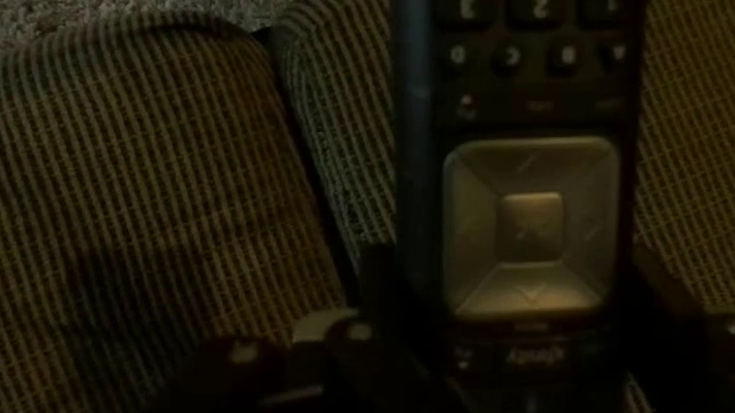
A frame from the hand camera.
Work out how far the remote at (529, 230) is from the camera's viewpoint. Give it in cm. 13.9cm
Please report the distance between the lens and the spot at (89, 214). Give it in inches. 12.6in
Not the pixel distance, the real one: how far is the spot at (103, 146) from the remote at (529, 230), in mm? 235mm
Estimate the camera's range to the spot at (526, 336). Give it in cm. 14.1cm
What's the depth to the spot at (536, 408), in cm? 14.3cm
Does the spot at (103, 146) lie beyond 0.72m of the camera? no
